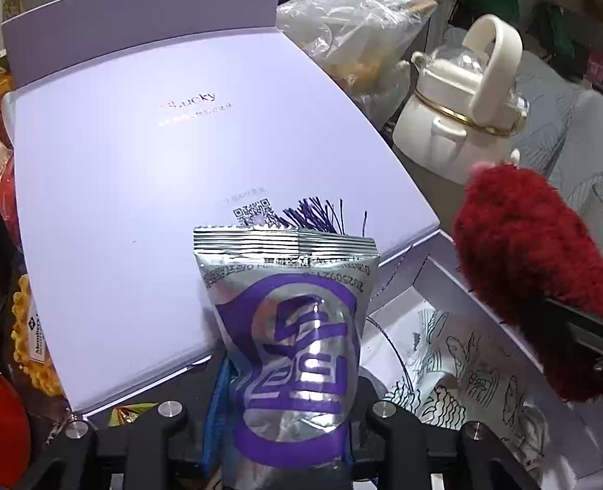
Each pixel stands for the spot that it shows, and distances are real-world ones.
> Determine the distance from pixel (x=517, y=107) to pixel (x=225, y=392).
~24.5 centimeters
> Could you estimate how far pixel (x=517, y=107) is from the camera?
~17.1 centimeters
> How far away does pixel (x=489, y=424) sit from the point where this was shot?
~11.6 centimeters
